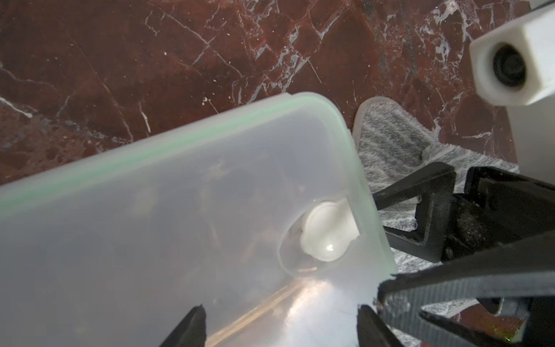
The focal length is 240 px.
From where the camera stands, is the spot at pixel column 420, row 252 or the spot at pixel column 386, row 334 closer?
the spot at pixel column 386, row 334
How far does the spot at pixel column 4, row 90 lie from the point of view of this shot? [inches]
about 5.6 in
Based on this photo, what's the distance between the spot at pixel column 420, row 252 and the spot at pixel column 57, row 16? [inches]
about 11.2 in
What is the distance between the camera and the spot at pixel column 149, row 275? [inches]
about 6.2 in
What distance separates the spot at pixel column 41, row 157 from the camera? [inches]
about 5.7 in
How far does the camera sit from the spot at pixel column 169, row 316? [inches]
about 6.3 in
